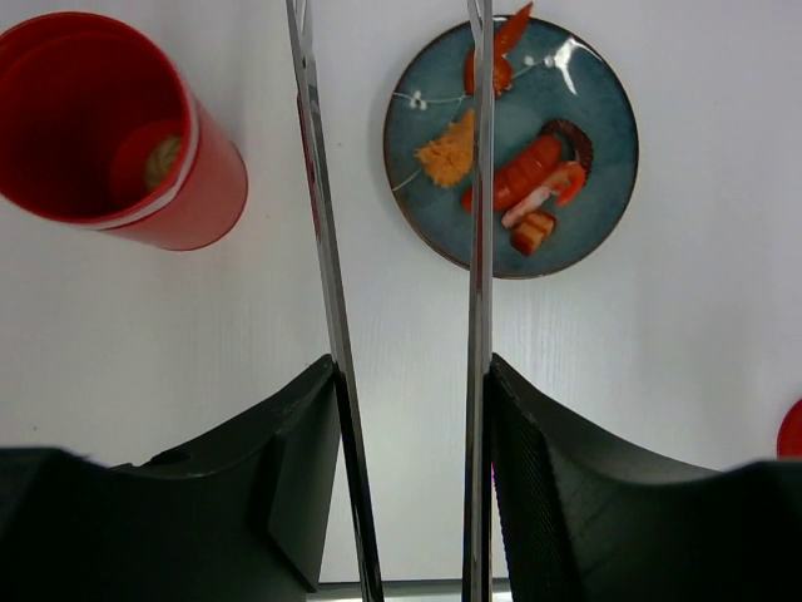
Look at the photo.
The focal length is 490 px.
If the jaws kept going straight ahead, would they pass within 4.2 centimetres of the food at pixel x=446, y=157? Return JSON.
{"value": false}
For the blue-grey plate at pixel x=564, y=80, what's the left/right correction for the gripper in cm? Return JSON. Use signs: + is right.
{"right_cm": 12.7}
Would the food at pixel x=446, y=157 remain out ahead of the end effector after it moves 40 centimetres forward? Return JSON.
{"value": false}
